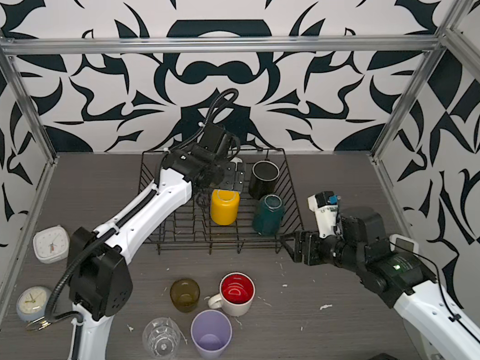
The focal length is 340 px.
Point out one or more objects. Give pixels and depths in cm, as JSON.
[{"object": "white mug red inside", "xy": [237, 292], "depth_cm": 89.6}, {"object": "black mug", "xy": [265, 174], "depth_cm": 101.8}, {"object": "cream mug dark green outside", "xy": [270, 207], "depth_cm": 92.1}, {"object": "olive green glass cup", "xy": [184, 294], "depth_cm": 89.5}]
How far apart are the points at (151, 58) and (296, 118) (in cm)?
52.1
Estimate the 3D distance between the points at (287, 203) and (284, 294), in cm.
25.8
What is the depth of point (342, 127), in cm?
119.8
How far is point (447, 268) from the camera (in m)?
0.935
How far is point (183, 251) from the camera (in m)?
0.988
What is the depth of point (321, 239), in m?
0.688
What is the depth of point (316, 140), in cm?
124.0
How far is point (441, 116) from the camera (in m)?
0.959
